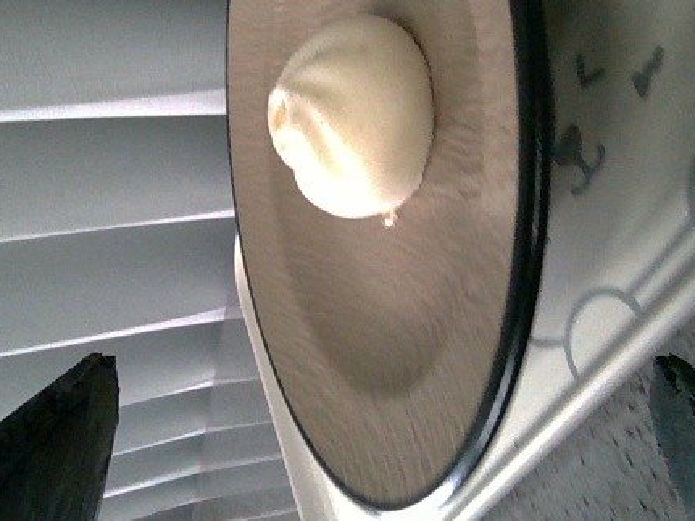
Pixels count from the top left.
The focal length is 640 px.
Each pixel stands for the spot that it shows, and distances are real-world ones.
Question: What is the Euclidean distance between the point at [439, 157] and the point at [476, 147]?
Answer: 1.8cm.

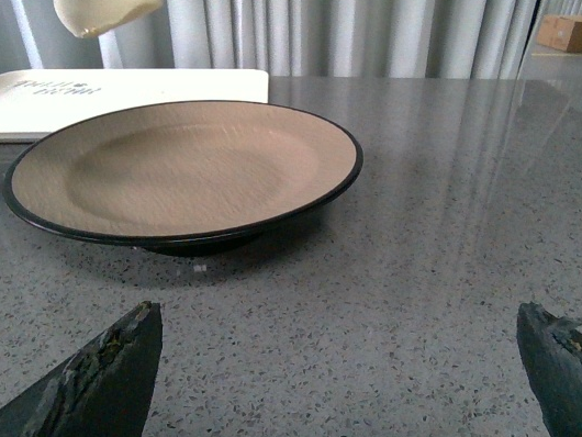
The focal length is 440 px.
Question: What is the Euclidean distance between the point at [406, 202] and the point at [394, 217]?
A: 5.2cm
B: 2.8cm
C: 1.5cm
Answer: B

